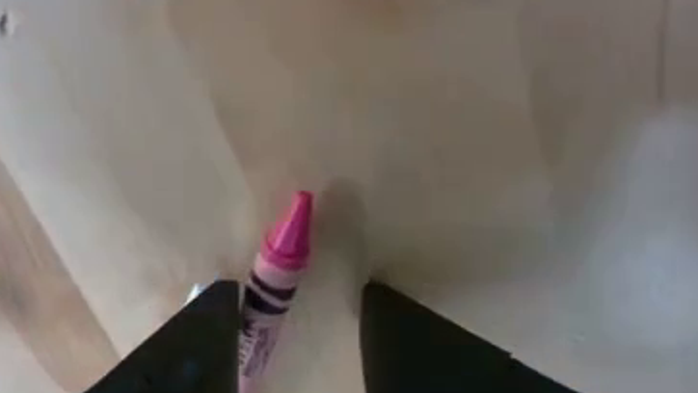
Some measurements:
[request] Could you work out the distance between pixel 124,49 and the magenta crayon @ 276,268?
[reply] 1.6 in
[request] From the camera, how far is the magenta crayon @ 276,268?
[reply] 4.0 in
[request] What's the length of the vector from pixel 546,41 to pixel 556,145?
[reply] 0.6 in
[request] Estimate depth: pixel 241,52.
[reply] 3.5 in
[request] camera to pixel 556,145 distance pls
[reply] 3.5 in
